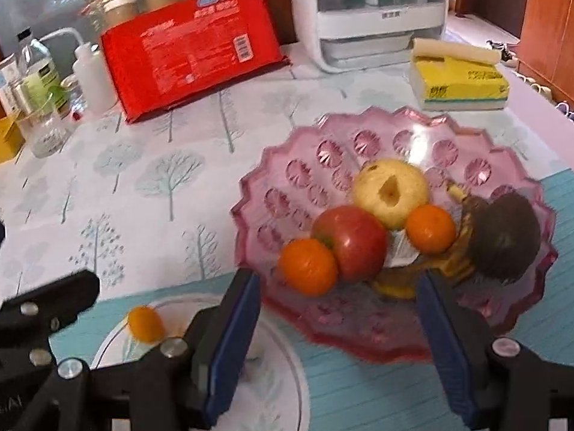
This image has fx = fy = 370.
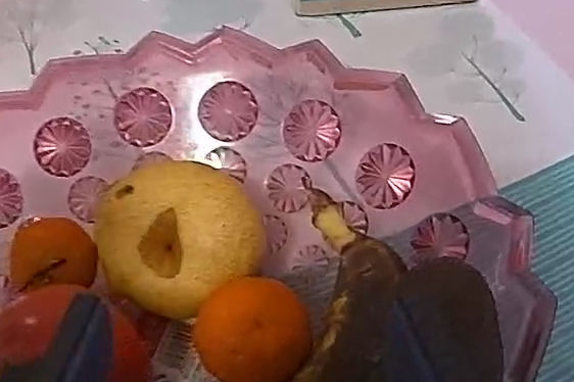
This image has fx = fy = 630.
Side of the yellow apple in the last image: left.
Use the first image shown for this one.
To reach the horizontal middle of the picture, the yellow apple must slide left.
